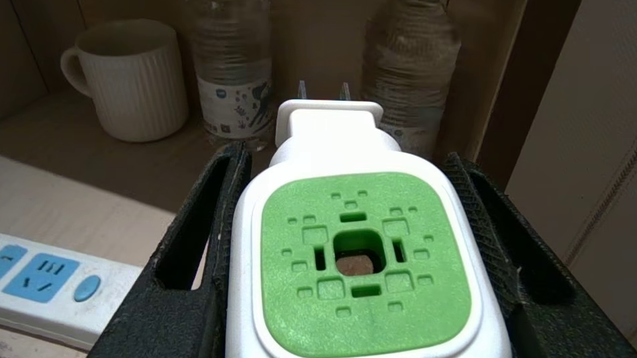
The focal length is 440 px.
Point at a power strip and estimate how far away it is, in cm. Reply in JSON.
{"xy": [9, 279], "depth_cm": 28.5}
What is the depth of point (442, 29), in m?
0.28
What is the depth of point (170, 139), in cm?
46.7
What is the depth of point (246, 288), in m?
0.07
